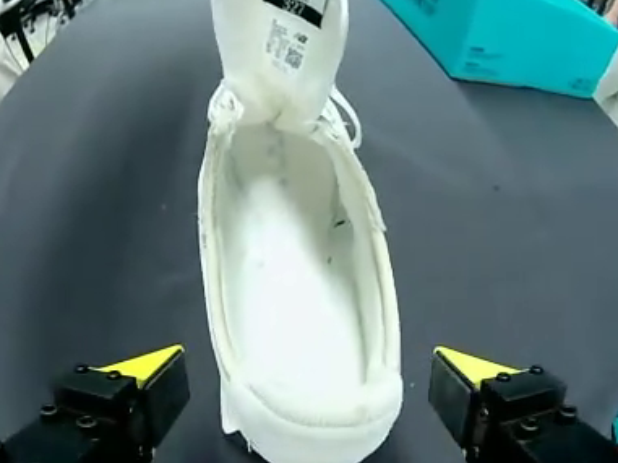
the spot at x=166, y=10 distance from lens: 18.7 inches.
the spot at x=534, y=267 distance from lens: 8.9 inches.
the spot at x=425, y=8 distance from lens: 14.8 inches.
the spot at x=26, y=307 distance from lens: 7.5 inches.
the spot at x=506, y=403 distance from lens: 2.5 inches.
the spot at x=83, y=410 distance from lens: 2.5 inches.
